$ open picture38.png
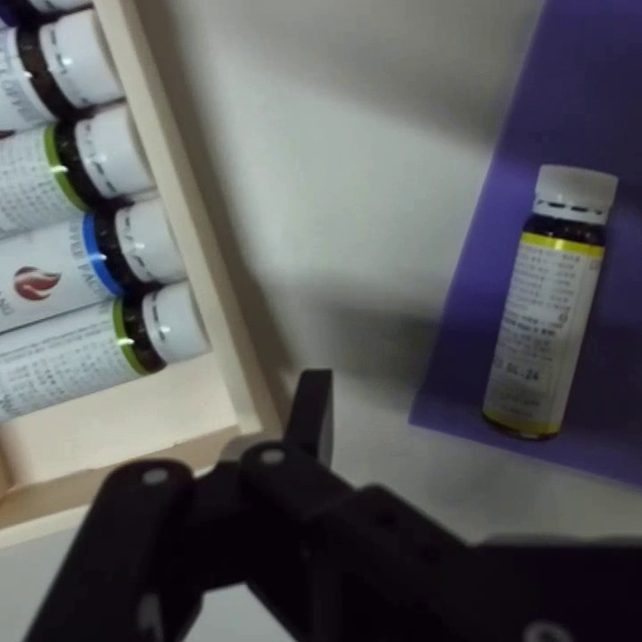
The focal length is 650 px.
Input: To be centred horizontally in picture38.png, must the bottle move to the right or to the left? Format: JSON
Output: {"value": "left"}
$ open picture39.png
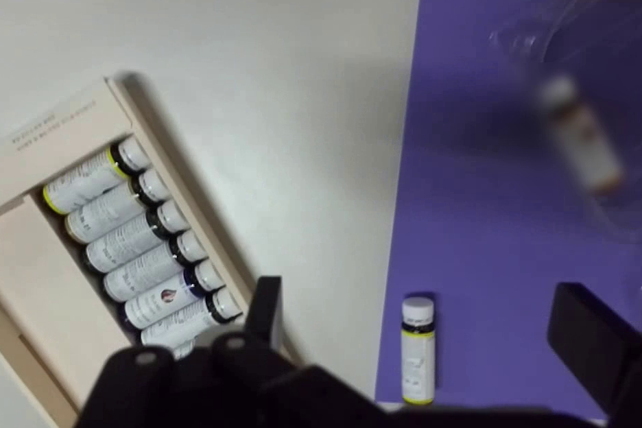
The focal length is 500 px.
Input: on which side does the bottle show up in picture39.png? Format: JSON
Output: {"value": "left"}
